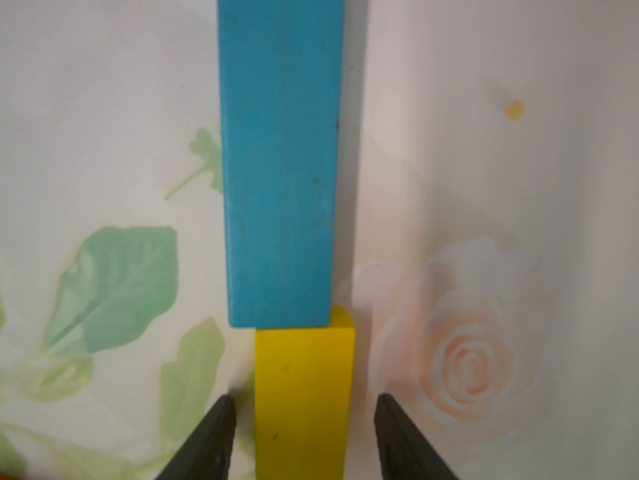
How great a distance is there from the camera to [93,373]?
0.09m

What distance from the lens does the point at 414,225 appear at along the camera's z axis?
93 mm

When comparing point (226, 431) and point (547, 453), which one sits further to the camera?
point (547, 453)

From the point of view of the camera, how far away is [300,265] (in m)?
0.07

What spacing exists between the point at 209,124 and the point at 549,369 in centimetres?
15.3

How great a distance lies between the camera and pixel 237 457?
0.10 metres

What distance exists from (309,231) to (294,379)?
0.137 feet

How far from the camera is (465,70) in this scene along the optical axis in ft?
0.28

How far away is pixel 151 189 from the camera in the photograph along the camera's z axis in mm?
78

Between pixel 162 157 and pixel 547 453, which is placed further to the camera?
pixel 547 453

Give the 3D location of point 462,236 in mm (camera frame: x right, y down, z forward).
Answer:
(49, -1, 96)

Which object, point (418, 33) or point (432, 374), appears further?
point (432, 374)

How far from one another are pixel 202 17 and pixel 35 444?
141 millimetres

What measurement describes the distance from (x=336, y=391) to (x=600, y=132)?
0.396ft

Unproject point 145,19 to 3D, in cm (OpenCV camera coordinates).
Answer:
(-4.7, -5.5, 7.0)

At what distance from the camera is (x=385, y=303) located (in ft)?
0.32

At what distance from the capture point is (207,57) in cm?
7.4

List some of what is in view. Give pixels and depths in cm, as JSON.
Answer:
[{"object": "short yellow block", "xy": [304, 394], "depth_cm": 8.1}]
